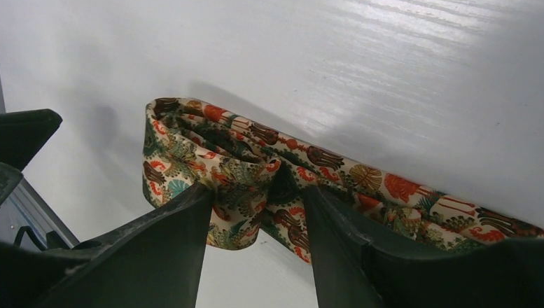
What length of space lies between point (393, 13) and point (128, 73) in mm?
193

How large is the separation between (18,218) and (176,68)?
528mm

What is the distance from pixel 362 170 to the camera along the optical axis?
13.4 centimetres

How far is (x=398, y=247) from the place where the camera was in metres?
0.071

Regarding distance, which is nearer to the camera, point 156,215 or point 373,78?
point 156,215

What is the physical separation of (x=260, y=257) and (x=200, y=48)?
0.136 metres

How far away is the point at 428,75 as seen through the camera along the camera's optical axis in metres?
0.116

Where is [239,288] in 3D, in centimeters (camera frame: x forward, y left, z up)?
(21.6, 2.3, -9.7)

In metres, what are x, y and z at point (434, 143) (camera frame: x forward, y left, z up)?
(0.121, -0.064, 0.004)

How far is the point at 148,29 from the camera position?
201 millimetres

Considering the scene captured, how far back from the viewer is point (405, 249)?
0.068m

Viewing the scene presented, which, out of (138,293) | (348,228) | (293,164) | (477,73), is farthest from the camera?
(293,164)

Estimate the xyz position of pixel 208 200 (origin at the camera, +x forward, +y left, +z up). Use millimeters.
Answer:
(135, 29, -21)

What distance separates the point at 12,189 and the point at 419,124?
194 millimetres

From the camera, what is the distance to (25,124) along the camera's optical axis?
211mm

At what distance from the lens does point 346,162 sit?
139mm

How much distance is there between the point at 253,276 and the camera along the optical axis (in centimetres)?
20.4

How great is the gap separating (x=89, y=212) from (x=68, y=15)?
212 millimetres

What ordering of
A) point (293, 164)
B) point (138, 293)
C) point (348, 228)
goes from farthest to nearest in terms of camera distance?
point (293, 164), point (348, 228), point (138, 293)

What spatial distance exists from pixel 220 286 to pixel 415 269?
21.0 centimetres

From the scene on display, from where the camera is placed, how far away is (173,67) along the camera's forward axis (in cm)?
19.7

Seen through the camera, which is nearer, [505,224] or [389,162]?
[505,224]

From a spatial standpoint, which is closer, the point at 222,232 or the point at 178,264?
the point at 178,264
